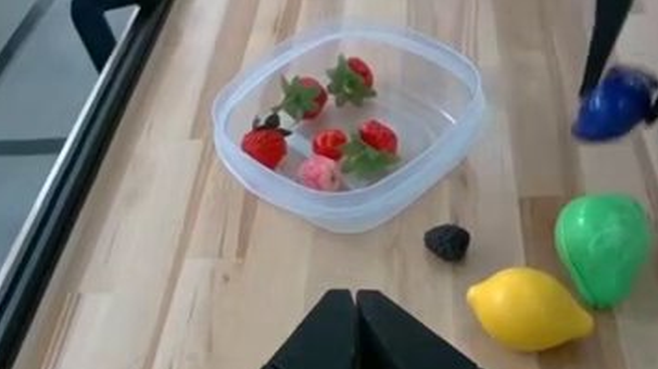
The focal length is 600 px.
An instruction says 'move ___ from the black berry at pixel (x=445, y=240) to reach the green fruit at pixel (x=603, y=227)' in the camera's view. Which word would make it wrong, right or left?
left
To wedge a folded napkin into the gap between the green fruit at pixel (x=603, y=227) and the black berry, which side of the black berry should it go against, from the camera's view: left or right?
right
